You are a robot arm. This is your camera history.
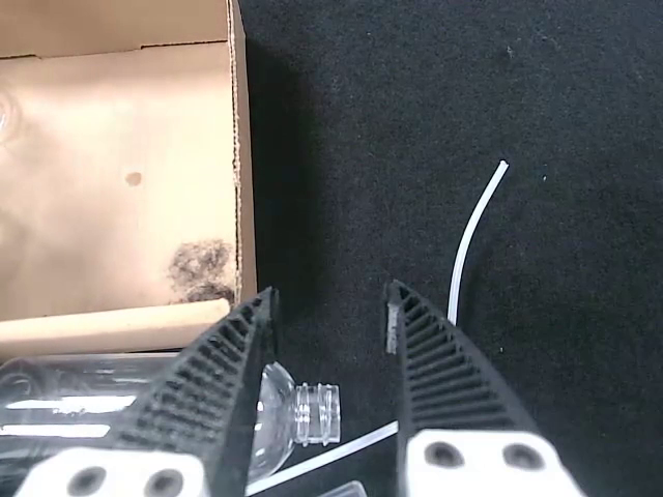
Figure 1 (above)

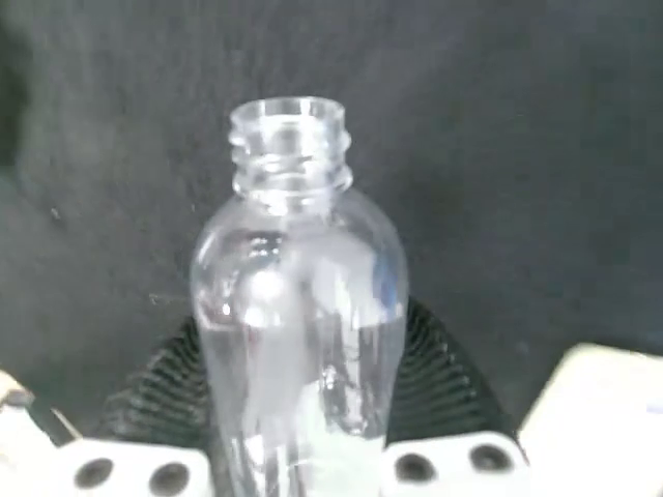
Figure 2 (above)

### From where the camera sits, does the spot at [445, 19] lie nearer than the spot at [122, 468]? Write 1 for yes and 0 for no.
0

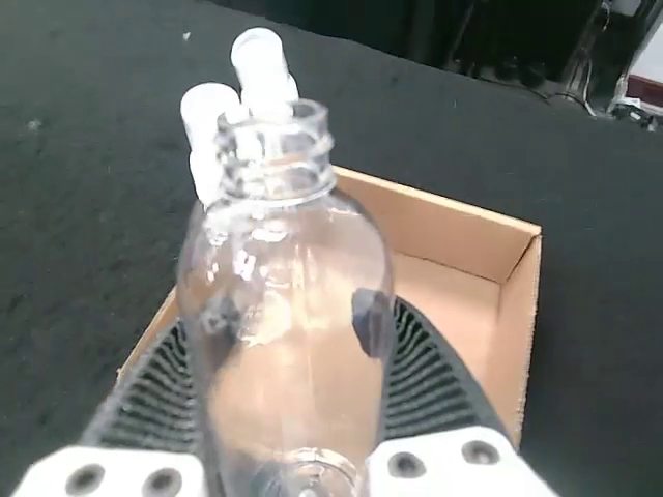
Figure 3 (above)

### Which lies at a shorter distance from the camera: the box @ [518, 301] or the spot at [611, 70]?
the box @ [518, 301]

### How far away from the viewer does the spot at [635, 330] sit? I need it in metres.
0.27 m

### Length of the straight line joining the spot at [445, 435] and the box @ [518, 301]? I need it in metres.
0.17 m

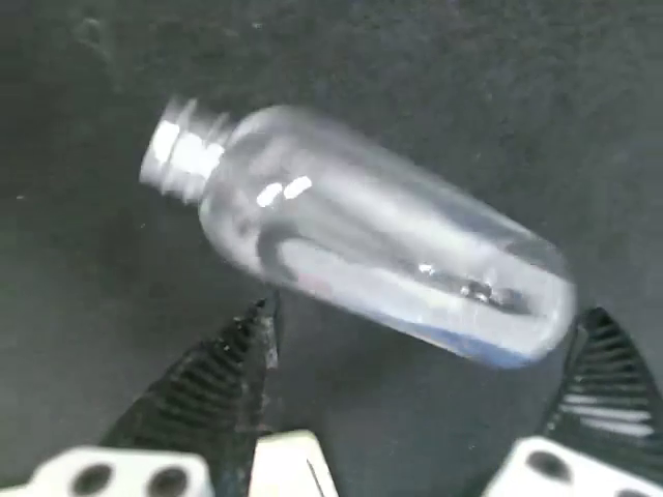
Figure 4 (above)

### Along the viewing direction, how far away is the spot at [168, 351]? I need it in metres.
0.17 m

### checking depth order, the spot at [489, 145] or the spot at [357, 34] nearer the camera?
the spot at [357, 34]

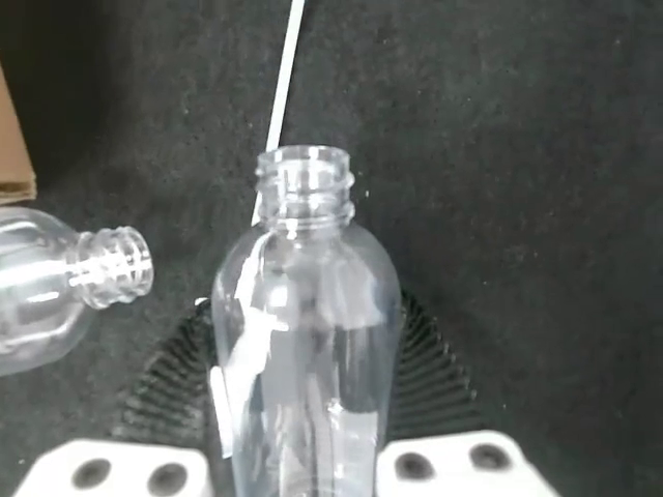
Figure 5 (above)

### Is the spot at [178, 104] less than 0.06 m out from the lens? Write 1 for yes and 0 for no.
0

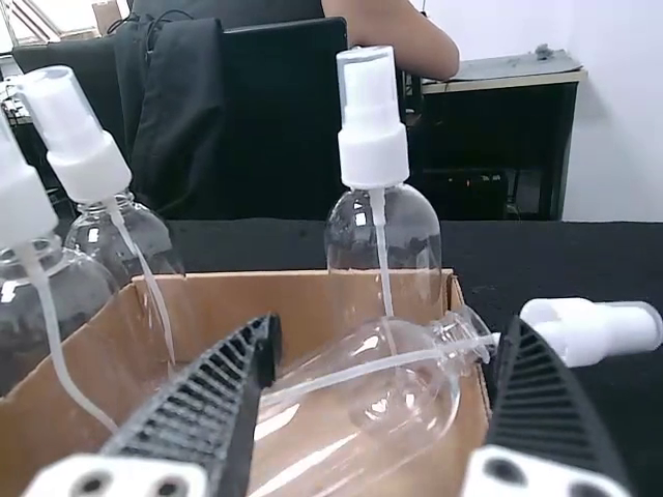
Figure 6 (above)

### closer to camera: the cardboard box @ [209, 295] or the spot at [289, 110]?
the cardboard box @ [209, 295]

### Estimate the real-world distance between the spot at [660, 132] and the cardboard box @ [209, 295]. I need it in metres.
1.54 m

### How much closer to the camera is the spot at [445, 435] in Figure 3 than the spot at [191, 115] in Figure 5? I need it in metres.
0.05 m

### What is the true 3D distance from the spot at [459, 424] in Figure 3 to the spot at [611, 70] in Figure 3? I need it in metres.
1.98 m

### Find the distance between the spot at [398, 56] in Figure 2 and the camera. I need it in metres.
0.14 m

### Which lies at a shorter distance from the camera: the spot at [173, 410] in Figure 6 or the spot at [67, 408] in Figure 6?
the spot at [173, 410] in Figure 6

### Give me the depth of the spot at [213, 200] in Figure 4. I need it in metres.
0.14 m

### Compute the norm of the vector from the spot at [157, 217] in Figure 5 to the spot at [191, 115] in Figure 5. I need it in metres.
0.03 m

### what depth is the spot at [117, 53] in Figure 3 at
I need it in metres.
0.43 m

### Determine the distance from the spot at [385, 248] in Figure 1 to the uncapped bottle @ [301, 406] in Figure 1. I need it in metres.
0.07 m

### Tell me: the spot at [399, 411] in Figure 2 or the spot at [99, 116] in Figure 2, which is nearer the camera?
the spot at [399, 411] in Figure 2

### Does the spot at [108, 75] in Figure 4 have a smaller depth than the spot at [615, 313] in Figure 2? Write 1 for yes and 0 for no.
1

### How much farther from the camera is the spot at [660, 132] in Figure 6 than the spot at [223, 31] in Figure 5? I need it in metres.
1.20 m

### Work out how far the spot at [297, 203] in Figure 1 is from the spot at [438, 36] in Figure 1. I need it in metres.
0.11 m

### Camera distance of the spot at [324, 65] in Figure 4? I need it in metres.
0.12 m

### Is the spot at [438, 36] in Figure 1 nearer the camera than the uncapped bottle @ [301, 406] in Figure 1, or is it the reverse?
the uncapped bottle @ [301, 406] in Figure 1

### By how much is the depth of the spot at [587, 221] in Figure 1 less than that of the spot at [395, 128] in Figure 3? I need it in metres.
0.17 m

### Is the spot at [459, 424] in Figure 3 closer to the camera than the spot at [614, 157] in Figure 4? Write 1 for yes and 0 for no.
1

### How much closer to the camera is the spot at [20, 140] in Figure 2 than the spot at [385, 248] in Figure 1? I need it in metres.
0.04 m

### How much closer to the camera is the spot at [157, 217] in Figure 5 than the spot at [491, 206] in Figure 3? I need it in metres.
0.18 m

